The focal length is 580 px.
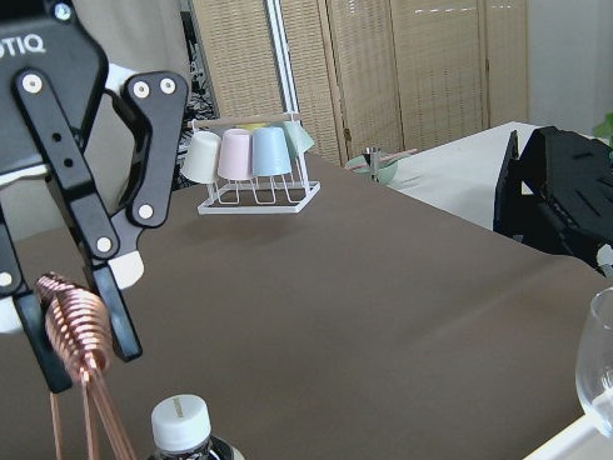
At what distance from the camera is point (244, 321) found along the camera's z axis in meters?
0.787

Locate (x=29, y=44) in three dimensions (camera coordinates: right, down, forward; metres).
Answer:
(-0.092, -0.062, 0.197)

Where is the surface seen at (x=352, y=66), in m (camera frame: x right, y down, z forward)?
(0.154, -0.550, 1.978)

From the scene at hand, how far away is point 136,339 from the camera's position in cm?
21.2

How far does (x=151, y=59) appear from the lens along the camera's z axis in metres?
1.859

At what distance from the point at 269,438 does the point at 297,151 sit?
0.671 meters

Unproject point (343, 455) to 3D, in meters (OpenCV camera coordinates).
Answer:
(0.035, 0.214, 0.538)

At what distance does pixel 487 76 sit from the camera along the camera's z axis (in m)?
2.423

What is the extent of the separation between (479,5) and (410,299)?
190.2 cm

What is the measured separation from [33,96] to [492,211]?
110.9cm

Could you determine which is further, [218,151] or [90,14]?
[90,14]

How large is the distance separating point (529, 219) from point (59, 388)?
81.1 cm

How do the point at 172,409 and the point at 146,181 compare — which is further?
the point at 172,409

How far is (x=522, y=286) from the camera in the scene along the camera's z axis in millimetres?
744

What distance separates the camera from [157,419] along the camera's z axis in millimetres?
308

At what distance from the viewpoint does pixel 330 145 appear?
199.1 centimetres

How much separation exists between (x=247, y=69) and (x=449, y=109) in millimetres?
911

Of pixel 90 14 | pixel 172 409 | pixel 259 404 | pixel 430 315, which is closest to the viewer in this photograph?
pixel 172 409

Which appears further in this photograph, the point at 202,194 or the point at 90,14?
the point at 90,14

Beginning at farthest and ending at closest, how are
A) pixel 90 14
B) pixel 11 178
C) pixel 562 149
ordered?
1. pixel 90 14
2. pixel 562 149
3. pixel 11 178

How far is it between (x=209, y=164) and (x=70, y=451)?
636 mm

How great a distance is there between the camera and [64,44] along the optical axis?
0.663 ft

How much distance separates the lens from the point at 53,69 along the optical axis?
0.657 feet
